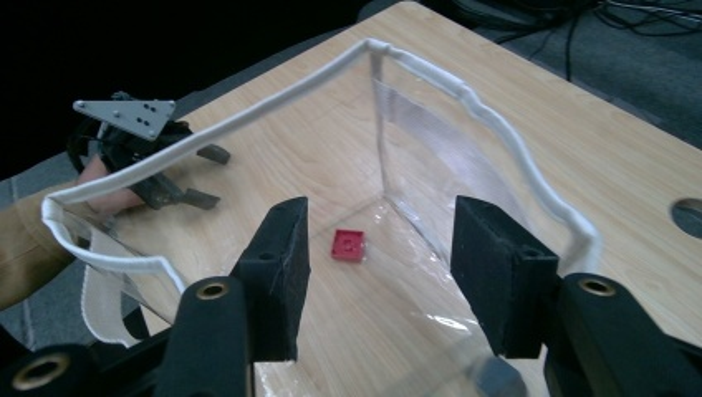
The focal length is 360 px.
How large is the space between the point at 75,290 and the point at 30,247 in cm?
99.7

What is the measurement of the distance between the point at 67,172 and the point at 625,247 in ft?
5.966

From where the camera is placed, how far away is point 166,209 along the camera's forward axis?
46.0cm

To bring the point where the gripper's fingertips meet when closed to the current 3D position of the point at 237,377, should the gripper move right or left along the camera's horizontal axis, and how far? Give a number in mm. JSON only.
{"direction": "left", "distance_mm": 24}

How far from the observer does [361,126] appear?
49.4 cm

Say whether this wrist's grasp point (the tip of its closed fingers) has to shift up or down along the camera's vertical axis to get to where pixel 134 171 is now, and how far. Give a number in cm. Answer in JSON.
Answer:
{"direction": "up", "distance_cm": 2.5}

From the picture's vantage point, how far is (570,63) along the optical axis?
1.459 metres

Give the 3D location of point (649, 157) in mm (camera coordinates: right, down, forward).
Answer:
(340, -47, 403)

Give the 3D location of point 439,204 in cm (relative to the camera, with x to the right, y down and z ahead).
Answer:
(10.1, 0.5, 40.6)

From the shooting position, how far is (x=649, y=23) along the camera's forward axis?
5.014 ft

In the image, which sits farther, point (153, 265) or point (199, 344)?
point (153, 265)

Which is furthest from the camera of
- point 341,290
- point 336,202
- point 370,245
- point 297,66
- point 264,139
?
point 297,66

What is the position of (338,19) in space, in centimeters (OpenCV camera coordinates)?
(-4.7, -76.3, 150.8)

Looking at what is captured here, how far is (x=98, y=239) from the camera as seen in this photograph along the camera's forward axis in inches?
9.20

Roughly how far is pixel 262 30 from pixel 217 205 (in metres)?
1.138

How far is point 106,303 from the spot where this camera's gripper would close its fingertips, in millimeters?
205

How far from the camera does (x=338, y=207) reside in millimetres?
424

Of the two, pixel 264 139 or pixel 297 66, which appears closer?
pixel 264 139

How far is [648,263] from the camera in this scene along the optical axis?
339mm

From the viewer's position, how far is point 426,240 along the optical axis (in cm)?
38.4

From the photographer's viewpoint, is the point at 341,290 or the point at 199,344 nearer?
the point at 199,344

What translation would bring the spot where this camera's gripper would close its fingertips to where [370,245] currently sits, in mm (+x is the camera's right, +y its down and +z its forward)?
(13, 41, 278)

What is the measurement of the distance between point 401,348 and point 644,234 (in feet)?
0.881

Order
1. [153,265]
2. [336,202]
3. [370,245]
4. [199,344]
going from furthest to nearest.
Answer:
1. [336,202]
2. [370,245]
3. [153,265]
4. [199,344]

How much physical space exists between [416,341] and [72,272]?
1.363 metres

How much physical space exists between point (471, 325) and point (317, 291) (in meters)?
0.152

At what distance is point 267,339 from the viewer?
7.4 cm
